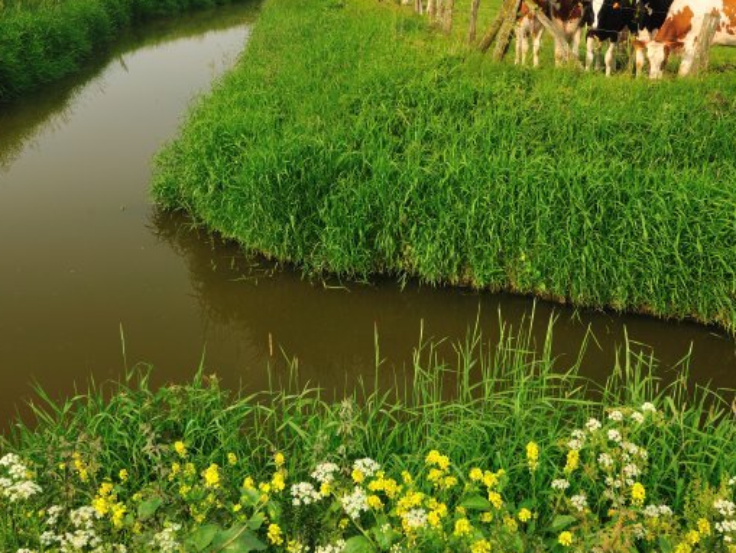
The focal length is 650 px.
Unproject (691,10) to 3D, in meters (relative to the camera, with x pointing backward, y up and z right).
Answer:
(-8.76, 3.65, 4.46)

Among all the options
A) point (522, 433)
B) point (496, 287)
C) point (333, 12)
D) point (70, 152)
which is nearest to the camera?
point (522, 433)

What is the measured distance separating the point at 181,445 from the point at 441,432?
1.42m

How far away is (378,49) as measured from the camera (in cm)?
964

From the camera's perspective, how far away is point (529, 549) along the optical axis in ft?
7.84

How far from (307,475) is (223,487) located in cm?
51

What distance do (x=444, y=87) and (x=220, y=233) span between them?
121 inches

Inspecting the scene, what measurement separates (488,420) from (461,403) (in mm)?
384

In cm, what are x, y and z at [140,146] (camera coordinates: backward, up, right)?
(-978, 196, -342)

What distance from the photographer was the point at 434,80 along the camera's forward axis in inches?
302

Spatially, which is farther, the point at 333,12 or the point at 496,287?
the point at 333,12

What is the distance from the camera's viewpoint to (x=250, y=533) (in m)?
2.38

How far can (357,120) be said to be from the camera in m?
6.91

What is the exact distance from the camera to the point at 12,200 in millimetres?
7907

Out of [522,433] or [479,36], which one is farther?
[479,36]

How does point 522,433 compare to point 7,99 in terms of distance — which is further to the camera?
point 7,99

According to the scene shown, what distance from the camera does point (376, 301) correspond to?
5832 mm

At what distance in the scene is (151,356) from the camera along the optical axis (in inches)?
197

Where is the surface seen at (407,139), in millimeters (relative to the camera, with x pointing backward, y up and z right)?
(-6681, 1416, 404)

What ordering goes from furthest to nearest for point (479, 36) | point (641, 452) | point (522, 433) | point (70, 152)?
point (479, 36) → point (70, 152) → point (522, 433) → point (641, 452)

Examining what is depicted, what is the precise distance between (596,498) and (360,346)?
264 cm

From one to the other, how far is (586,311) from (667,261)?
77cm

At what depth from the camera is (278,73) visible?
31.0 feet
